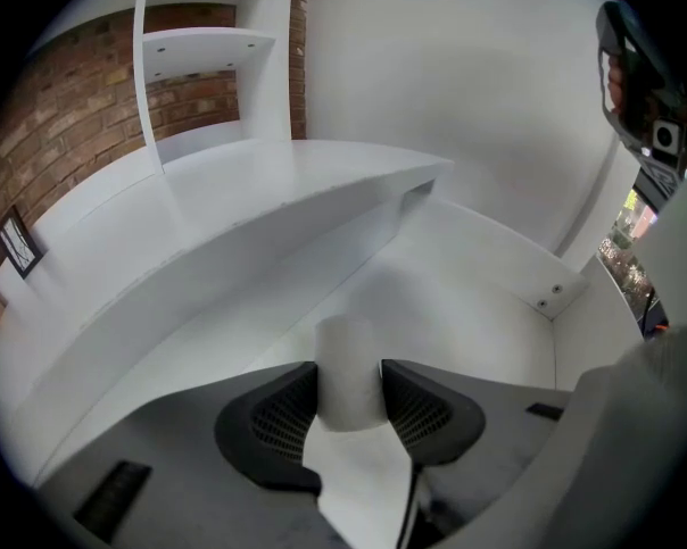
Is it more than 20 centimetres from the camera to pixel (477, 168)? yes
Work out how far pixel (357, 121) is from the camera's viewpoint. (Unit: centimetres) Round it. 49 centimetres
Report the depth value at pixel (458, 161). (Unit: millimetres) 385 millimetres
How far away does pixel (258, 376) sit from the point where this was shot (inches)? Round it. 3 inches
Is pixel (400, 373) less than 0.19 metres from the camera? yes
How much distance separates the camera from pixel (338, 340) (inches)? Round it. 4 inches
